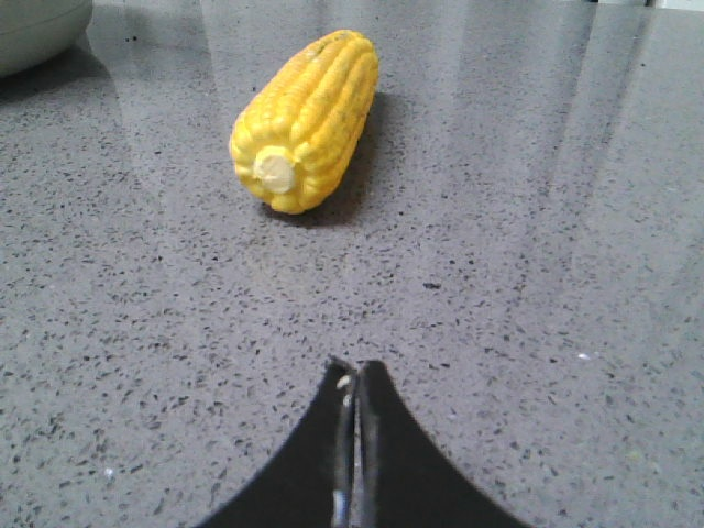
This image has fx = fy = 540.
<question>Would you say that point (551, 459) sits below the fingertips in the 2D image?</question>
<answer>Yes.</answer>
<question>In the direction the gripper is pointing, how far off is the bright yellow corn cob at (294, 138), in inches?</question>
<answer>4.4 inches.</answer>
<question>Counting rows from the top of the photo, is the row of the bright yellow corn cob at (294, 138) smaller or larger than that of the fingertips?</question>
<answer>Smaller.</answer>
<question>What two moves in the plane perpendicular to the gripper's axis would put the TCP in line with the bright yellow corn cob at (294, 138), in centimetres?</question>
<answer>Left: 2.3 centimetres, up: 3.9 centimetres.</answer>
